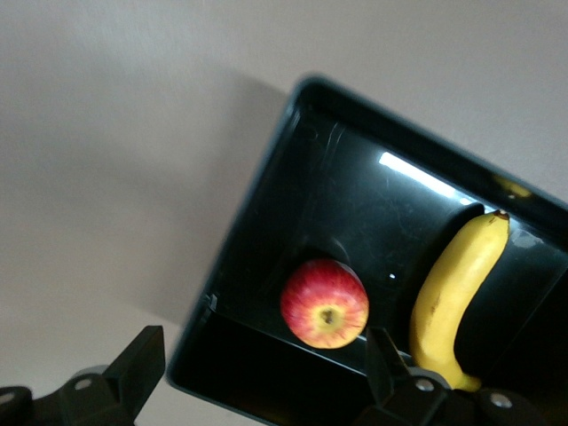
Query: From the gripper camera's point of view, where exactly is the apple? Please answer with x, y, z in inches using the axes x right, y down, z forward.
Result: [1.2, 2.6, 10.6]
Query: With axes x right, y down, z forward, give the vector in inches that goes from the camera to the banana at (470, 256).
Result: [6.2, 1.4, 11.5]
